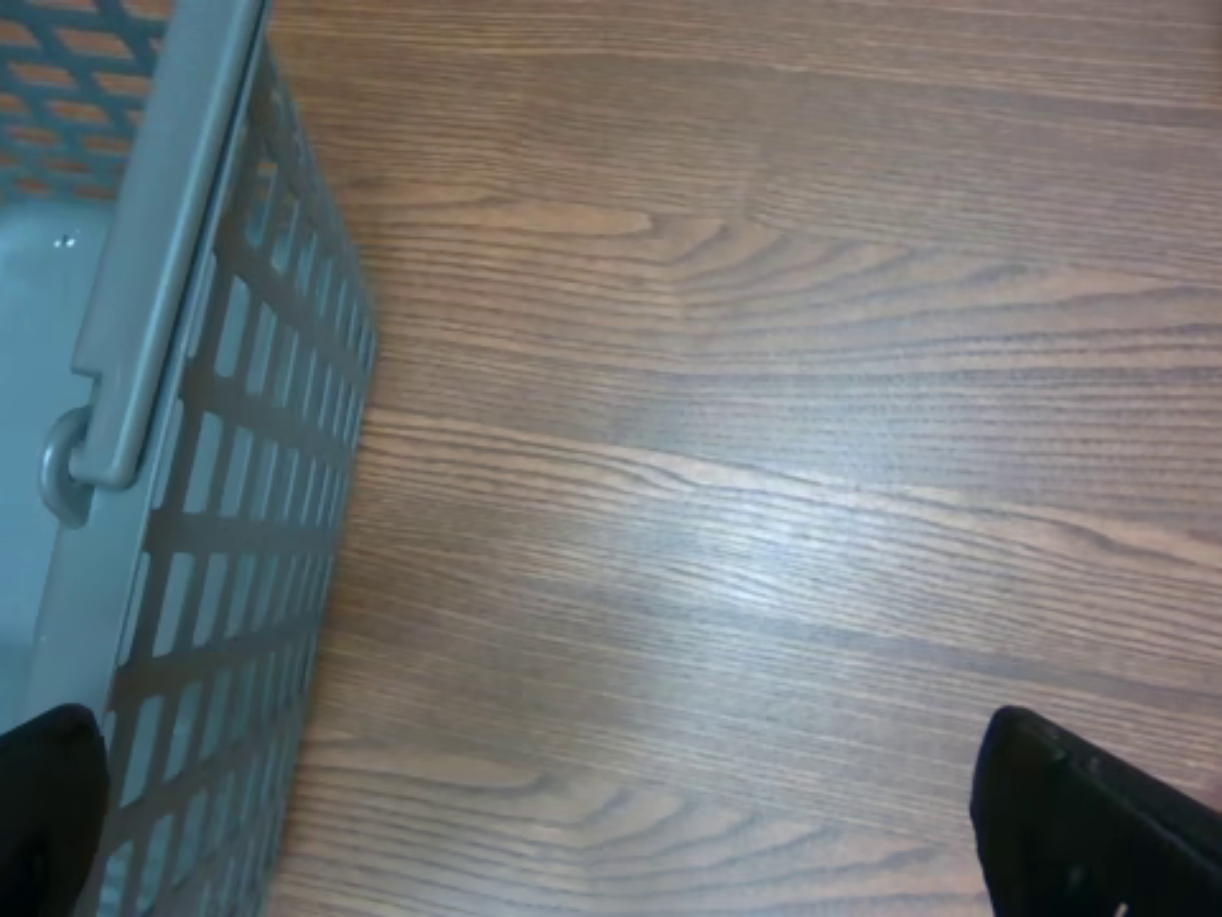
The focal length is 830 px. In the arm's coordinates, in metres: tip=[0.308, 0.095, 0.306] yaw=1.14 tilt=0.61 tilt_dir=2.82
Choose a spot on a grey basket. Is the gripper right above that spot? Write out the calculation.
Grey basket: at (11, 459)
Where the gripper would land: (570, 627)
Offset right in the image ~ -0.295 m
Offset up in the image ~ 0.082 m
Image right, in the arm's axes = (cos(yaw), sin(yaw)) = (cos(1.14), sin(1.14)) = (0.418, 0.909)
Image up, in the arm's axes = (-sin(yaw), cos(yaw)) = (-0.909, 0.418)
Move = offset right * image right + offset up * image up = -0.295 * (0.418, 0.909) + 0.082 * (-0.909, 0.418) = (-0.198, -0.234) m
Goal = tip + move = (0.308, 0.095) + (-0.198, -0.234) = (0.110, -0.139) m
Length of the move = sqrt((-0.198)**2 + (-0.234)**2) = 0.307 m
Lined up (within 0.02 m)? 0.307 >= 0.02, so no
